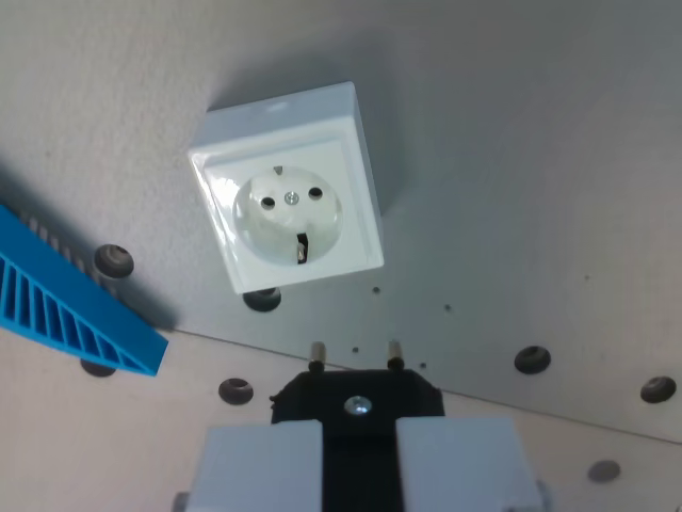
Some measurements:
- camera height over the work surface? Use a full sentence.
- The lens's height over the work surface is 262 millimetres.
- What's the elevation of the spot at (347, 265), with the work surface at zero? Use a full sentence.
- Relative to the work surface, the height of the spot at (347, 265) is 49 millimetres.
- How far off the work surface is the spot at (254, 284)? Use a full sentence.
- The spot at (254, 284) is 47 millimetres above the work surface.
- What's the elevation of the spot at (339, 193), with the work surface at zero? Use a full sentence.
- Relative to the work surface, the height of the spot at (339, 193) is 47 millimetres.
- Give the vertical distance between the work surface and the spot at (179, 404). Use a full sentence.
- Relative to the work surface, the height of the spot at (179, 404) is 0 millimetres.
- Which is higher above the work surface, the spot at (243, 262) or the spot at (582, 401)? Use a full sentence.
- Of the spot at (243, 262) and the spot at (582, 401), the spot at (243, 262) is higher.
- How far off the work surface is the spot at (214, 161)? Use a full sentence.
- Measured up from the work surface, the spot at (214, 161) is at 47 millimetres.
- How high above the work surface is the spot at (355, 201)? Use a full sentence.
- Measured up from the work surface, the spot at (355, 201) is at 47 millimetres.
